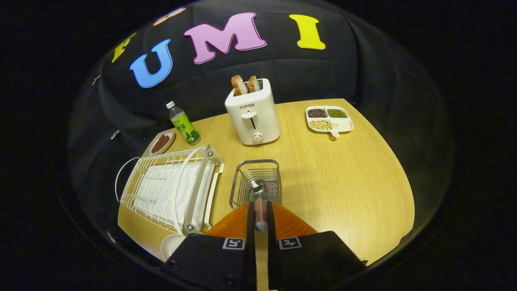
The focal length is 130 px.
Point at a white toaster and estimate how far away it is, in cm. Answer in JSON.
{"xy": [250, 107], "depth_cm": 29.1}
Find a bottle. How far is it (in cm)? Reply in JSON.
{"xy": [180, 120], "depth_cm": 38.6}
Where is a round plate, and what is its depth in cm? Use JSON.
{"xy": [167, 132], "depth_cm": 60.1}
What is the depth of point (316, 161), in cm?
30.0
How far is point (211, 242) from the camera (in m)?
0.058
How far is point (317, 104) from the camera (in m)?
0.497
